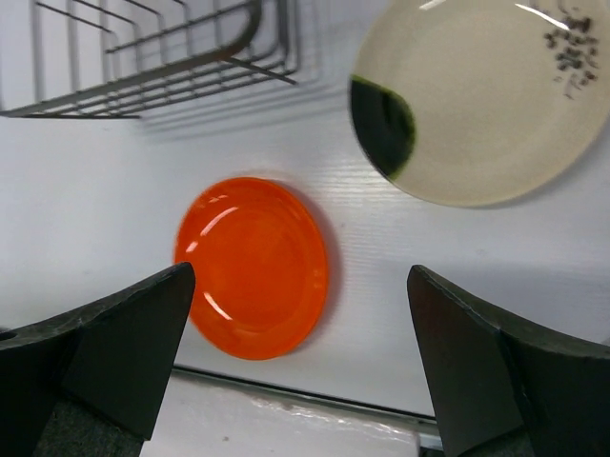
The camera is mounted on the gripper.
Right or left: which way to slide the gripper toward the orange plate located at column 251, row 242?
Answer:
left
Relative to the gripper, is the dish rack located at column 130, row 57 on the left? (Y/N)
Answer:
Y
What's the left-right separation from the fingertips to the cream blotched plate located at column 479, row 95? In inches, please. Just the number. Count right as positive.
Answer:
+4.5
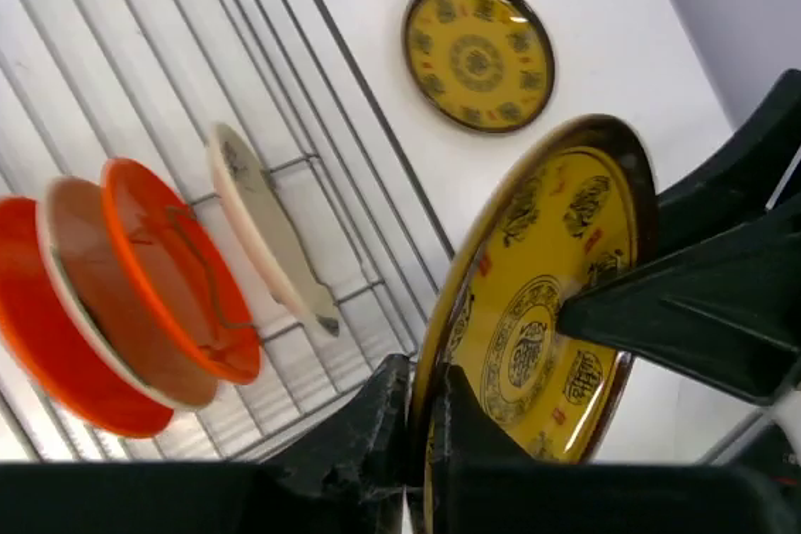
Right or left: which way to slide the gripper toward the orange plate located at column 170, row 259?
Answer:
left
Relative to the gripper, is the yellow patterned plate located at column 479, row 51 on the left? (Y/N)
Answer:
N
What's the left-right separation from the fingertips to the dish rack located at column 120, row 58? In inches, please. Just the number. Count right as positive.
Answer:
-9.2
